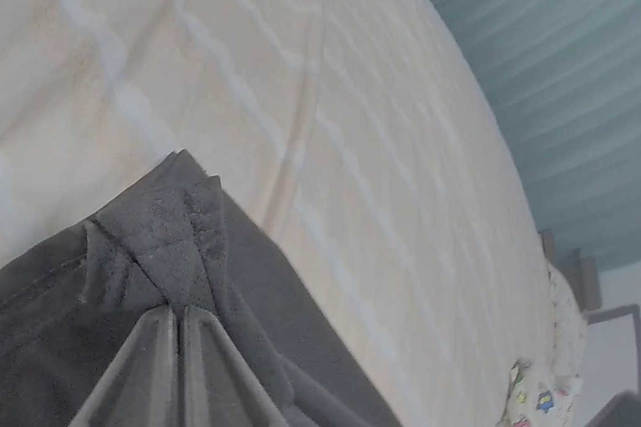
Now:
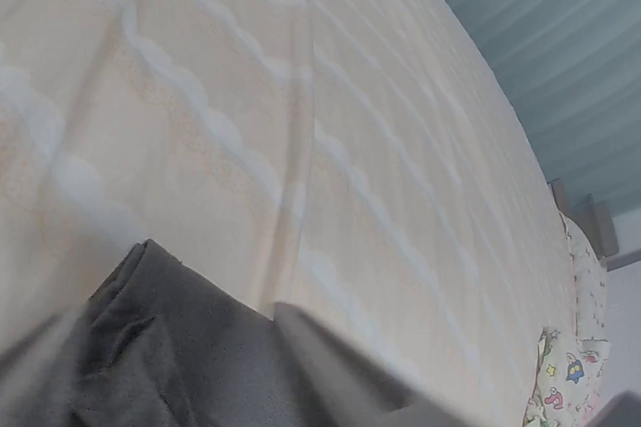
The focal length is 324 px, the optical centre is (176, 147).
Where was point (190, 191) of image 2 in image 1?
[214, 129]
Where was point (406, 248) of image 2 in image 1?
[388, 229]
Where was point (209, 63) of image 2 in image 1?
[237, 42]
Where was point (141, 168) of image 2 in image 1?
[180, 103]
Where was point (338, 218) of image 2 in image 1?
[330, 185]
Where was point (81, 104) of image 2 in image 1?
[139, 48]
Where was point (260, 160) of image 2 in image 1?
[271, 122]
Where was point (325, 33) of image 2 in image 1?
[335, 42]
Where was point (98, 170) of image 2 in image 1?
[147, 96]
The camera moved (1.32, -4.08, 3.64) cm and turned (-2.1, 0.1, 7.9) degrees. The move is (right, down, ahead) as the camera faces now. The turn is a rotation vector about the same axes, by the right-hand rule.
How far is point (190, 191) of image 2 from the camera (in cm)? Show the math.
Same point in image 1: (214, 129)
Lens distortion: small
With the camera's turn undone = (214, 129) rotated by (2.1, -0.1, -7.9) degrees = (210, 112)
Disparity in y = 112 - 191 = -79 px
Pixels from centre = 112 - 147 = -35 px
Depth = (focal length · move down - pixels from centre · move ahead) / disparity = (324 · (-4.08) - (-35) · 3.64) / (-79) = (-1321.92 - (-127.4)) / (-79) = -1194.52 / (-79) = 15.1 cm
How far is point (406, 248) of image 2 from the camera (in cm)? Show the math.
Same point in image 1: (388, 229)
Lens distortion: too large to triangulate
Estimated depth ≈ 20.8 cm
